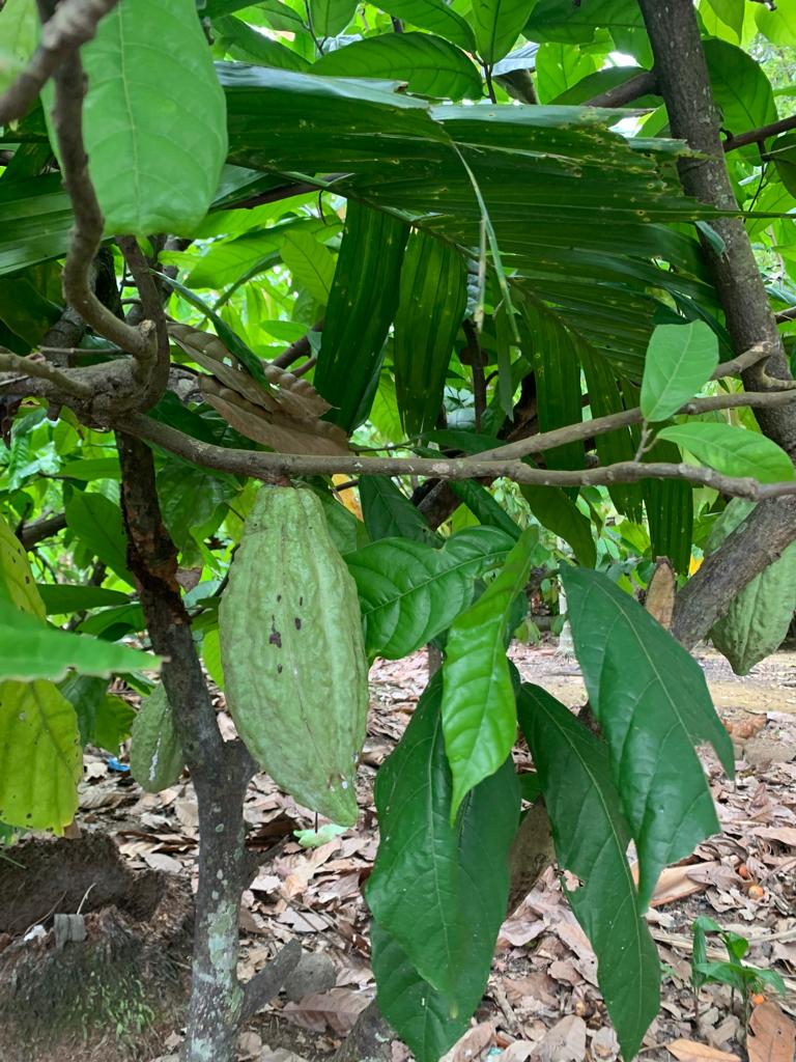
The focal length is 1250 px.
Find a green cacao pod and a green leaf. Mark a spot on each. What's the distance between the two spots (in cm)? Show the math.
Green cacao pod: at (295, 652), depth ≈ 73.9 cm
Green leaf: at (648, 721), depth ≈ 72.8 cm
Difference across the image ≈ 21.0 cm
Depth difference = 73.9 - 72.8 = 1.1 cm
Distance = √(difference across the image² + depth difference²) = √(21.0² + 1.1²) = 21.0 cm
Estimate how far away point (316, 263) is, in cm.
123.3
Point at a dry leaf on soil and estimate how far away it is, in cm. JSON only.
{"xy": [328, 1010], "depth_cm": 136.1}
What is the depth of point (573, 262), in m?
0.95
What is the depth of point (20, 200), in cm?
77.3
